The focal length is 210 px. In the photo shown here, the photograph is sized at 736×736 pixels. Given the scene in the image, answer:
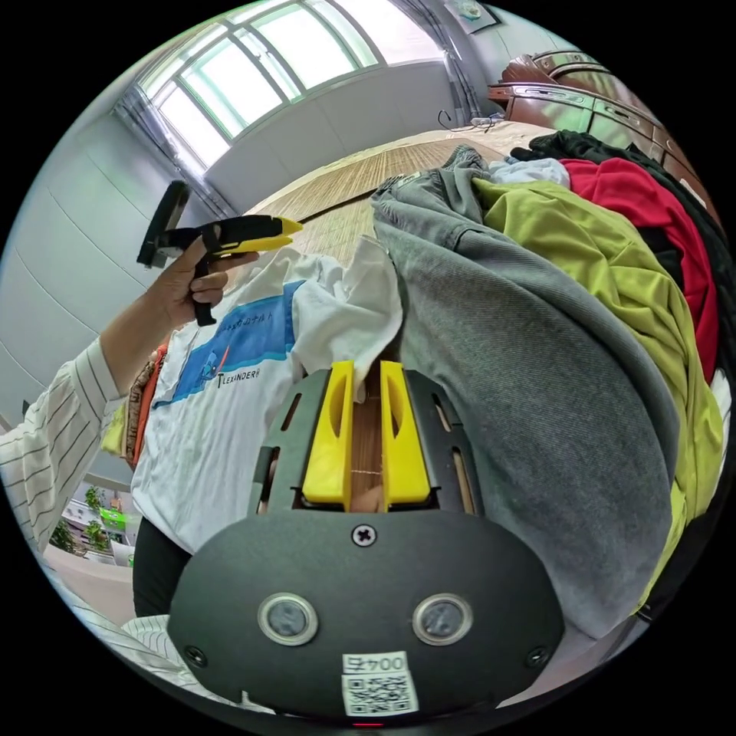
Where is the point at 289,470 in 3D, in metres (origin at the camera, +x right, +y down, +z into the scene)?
(-0.027, 0.032, 0.065)

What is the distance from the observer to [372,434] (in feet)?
0.647

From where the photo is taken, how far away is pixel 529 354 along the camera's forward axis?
93 millimetres

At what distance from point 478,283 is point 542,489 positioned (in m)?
0.120

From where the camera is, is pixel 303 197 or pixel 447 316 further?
pixel 303 197

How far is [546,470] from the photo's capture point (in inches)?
3.12

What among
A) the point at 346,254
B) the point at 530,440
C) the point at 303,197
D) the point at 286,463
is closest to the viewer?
the point at 286,463

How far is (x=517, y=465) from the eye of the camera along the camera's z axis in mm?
92

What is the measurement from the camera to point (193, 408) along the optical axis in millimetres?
328

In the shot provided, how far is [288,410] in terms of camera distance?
3.44 inches

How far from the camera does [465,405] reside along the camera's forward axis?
0.122 meters

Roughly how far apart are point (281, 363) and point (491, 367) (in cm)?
26.1

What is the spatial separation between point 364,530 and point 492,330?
0.379ft

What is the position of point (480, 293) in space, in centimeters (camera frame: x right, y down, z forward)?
(6.6, -4.8, 11.3)

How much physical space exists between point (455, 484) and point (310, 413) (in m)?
0.061

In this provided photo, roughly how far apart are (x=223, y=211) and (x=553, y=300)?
9.365 ft

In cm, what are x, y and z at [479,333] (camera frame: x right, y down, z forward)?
(6.5, -2.4, 11.7)

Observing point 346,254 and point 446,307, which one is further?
point 346,254

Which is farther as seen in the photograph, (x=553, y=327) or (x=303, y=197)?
(x=303, y=197)

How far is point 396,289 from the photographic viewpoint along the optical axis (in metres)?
0.198

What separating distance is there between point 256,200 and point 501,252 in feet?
8.632

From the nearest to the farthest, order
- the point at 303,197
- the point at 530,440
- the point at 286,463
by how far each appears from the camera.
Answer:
the point at 286,463, the point at 530,440, the point at 303,197

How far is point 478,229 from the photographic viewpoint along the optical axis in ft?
0.398
